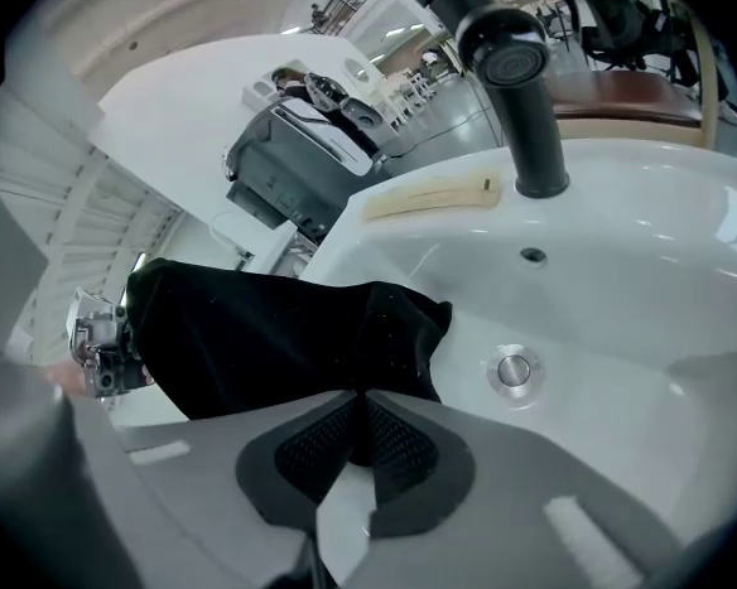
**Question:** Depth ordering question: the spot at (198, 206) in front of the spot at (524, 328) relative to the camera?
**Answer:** no

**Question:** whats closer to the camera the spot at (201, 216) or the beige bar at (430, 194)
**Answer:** the beige bar at (430, 194)

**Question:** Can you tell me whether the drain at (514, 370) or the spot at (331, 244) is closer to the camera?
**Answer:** the drain at (514, 370)

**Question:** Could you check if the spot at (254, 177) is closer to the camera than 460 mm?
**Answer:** no

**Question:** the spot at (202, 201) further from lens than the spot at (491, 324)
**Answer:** yes

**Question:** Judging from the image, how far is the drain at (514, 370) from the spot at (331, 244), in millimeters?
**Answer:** 344 mm

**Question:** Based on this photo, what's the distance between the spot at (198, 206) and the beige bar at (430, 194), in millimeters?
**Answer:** 1900 mm

